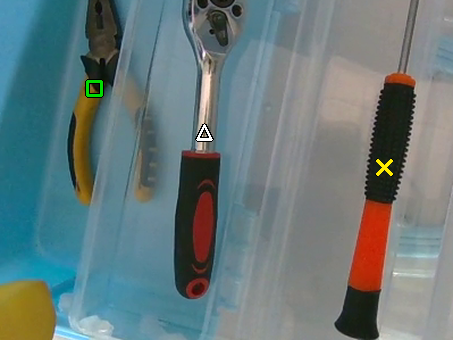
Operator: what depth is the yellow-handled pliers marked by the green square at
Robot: 0.286 m
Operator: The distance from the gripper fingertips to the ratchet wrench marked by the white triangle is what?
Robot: 0.115 m
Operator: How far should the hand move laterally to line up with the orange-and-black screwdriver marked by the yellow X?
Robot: Right: 0.039 m
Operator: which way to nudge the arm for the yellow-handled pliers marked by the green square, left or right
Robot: Left
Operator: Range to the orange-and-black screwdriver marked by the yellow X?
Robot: 0.159 m
